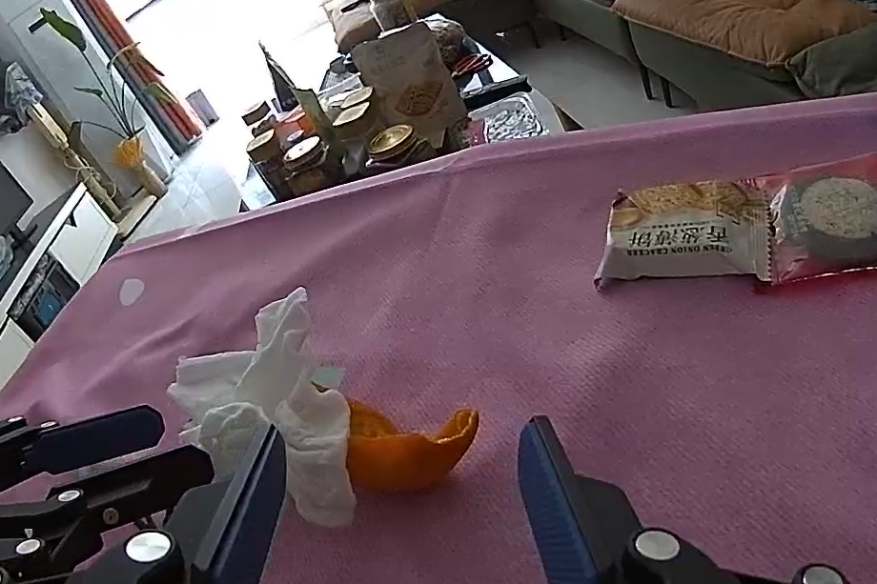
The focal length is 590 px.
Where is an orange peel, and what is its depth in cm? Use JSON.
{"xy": [409, 445], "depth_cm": 15.9}
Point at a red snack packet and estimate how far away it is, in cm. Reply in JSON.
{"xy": [851, 219], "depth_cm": 15.4}
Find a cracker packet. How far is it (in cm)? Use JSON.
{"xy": [676, 229], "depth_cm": 18.2}
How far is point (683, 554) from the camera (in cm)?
7.3
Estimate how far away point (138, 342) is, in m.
0.323
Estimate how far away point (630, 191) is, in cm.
22.2
